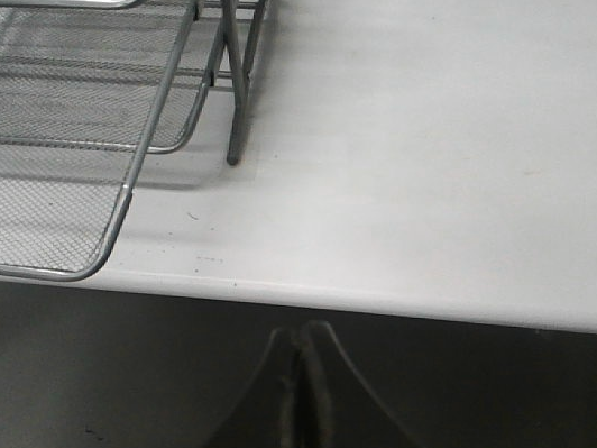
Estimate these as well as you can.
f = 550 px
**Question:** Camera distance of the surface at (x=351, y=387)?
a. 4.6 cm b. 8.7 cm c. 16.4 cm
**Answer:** b.

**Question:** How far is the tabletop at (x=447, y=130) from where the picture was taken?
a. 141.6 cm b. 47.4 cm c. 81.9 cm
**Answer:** b.

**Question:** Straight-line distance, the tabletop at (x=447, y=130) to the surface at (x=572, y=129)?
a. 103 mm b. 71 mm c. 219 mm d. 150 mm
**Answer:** a.

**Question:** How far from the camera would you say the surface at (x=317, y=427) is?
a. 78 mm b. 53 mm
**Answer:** a.

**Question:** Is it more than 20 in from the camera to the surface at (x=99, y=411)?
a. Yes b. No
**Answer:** a.

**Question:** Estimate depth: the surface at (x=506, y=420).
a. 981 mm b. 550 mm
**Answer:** a.

